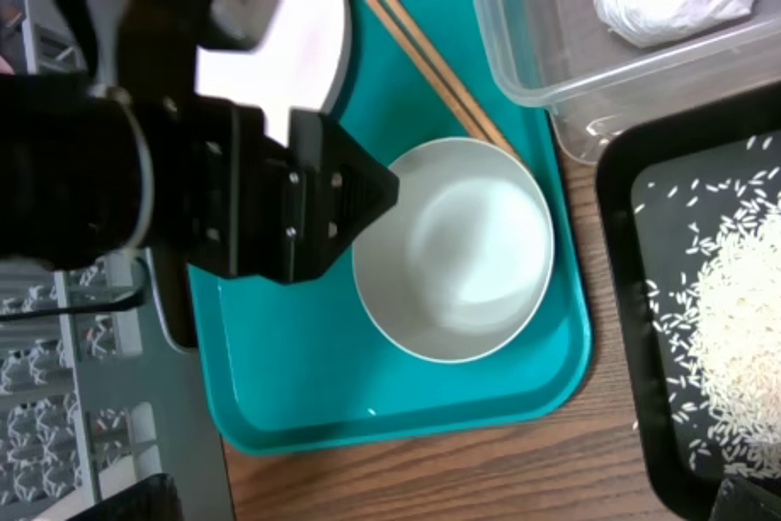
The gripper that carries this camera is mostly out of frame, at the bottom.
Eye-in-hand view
How much do the fingers need to go left or right to get in line with the teal tray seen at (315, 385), in m? Tell me briefly.
Just about 0.095 m left.

The teal tray: still ahead of the fingertips after they advance 0.59 m in the direction they face? Yes or no?
no

